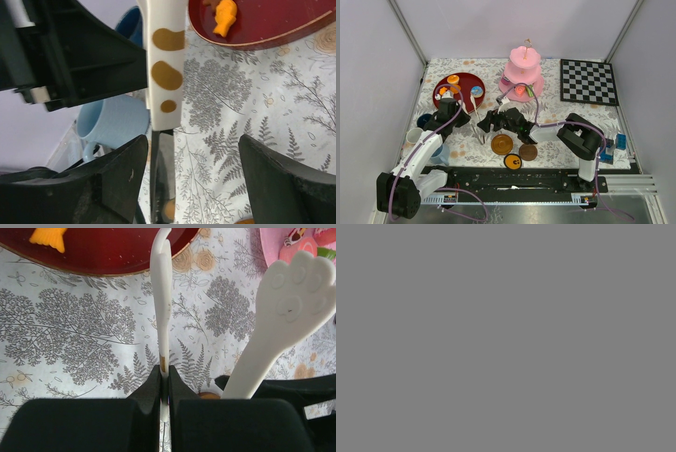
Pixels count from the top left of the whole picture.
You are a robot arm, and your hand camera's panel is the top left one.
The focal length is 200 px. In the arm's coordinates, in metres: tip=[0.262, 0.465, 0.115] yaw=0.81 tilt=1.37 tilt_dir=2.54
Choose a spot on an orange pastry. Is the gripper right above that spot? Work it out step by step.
Orange pastry: at (225, 16)
Spot straight below the gripper: (252, 162)
Offset right in the picture ≈ -0.002 m
Offset up in the picture ≈ 0.209 m
Picture right, in the arm's axes = (cos(yaw), sin(yaw)) = (cos(0.81), sin(0.81)) = (0.689, 0.724)
Picture up, in the arm's axes = (-sin(yaw), cos(yaw)) = (-0.724, 0.689)
Move = offset right × picture right + offset up × picture up = -0.002 × (0.689, 0.724) + 0.209 × (-0.724, 0.689) = (-0.153, 0.143) m
New position = tip + move = (0.262, 0.465) + (-0.153, 0.143) = (0.109, 0.608) m
Distance to move = √((-0.153)² + 0.143²) = 0.209 m
Lined up (within 0.02 m)? 0.209 ≥ 0.02, so no
